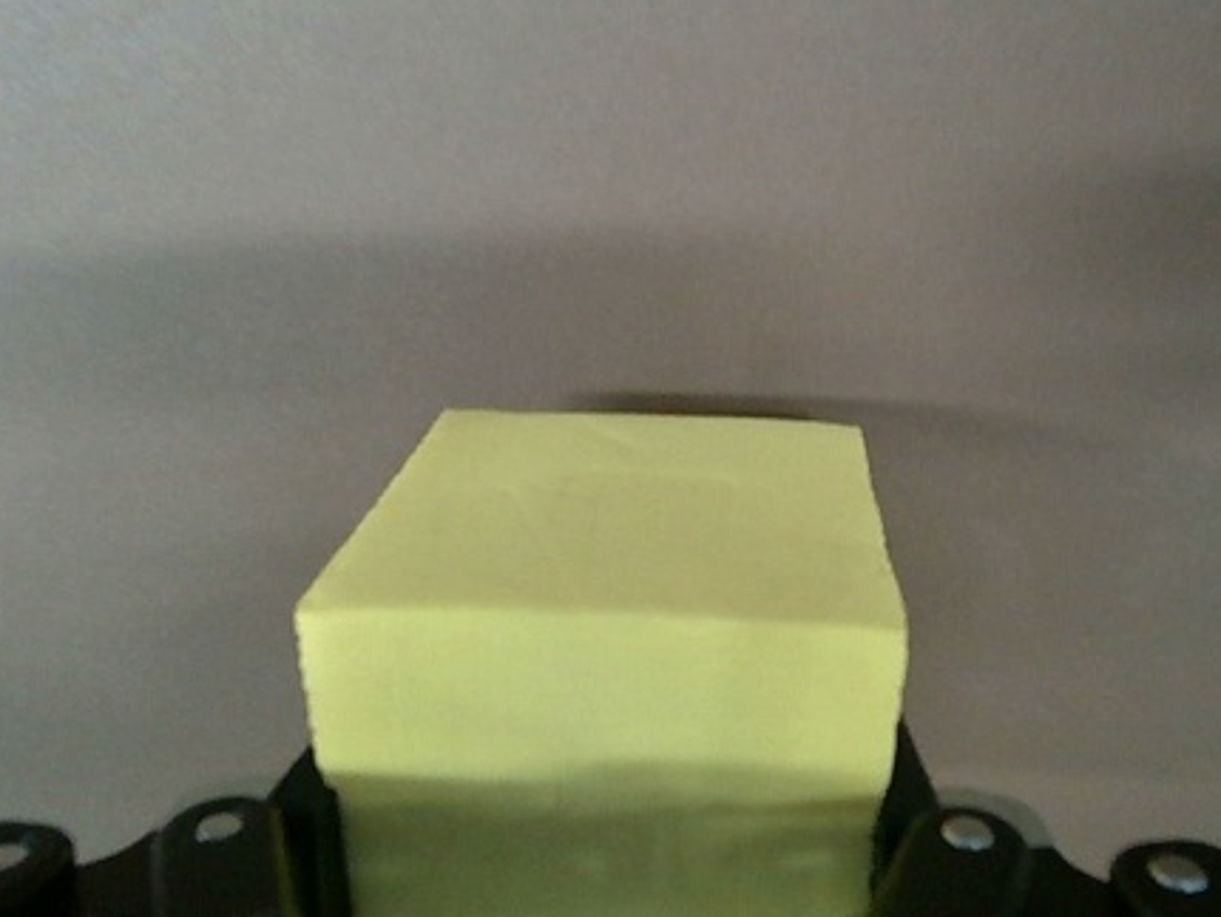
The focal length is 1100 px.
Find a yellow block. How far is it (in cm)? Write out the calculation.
Location: (609, 640)
Edge pixels: (310, 709), (898, 709)
Apparent span = 898 − 310 = 588 px
True span ≈ 6.2 cm
Depth = focal length × true span ÷ apparent span = 1100 × 6.2 ÷ 588 = 11.6 cm
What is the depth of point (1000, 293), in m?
0.18
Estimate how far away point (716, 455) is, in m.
0.15
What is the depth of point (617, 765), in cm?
11.7
